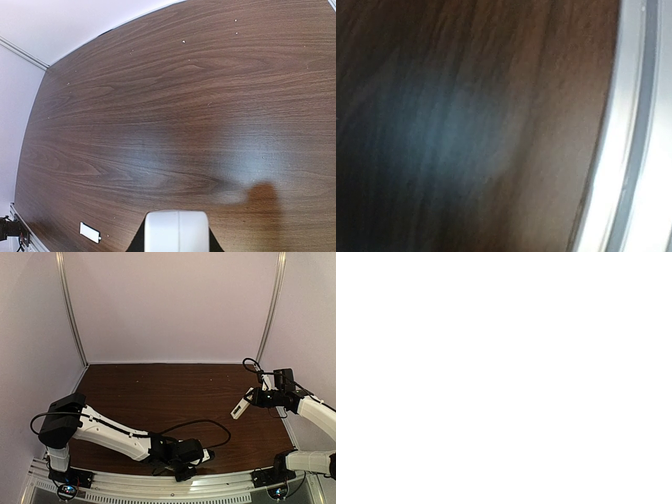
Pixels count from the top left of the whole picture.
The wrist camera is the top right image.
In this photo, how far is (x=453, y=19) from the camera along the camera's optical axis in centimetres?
10.8

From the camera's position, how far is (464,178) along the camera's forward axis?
0.097m

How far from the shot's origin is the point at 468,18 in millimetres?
108

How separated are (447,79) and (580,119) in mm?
51

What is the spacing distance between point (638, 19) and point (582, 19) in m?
0.027

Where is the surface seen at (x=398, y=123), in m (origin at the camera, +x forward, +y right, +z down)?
(0.100, -0.038, -0.002)

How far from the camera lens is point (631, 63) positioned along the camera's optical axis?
0.108 m

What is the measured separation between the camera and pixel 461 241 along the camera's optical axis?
93mm

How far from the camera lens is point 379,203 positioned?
0.094 metres

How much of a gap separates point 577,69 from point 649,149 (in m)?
0.041

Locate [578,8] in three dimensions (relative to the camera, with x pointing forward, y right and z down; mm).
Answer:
(111, 31, -50)

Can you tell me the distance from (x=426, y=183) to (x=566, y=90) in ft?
0.201

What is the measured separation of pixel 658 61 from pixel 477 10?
7.9 centimetres

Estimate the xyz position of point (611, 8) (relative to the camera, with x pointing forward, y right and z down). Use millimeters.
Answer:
(112, 47, -52)

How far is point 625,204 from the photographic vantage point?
9.7 centimetres

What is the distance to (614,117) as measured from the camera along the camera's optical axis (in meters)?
0.103

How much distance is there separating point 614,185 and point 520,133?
0.040 m

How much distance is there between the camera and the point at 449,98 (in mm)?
102
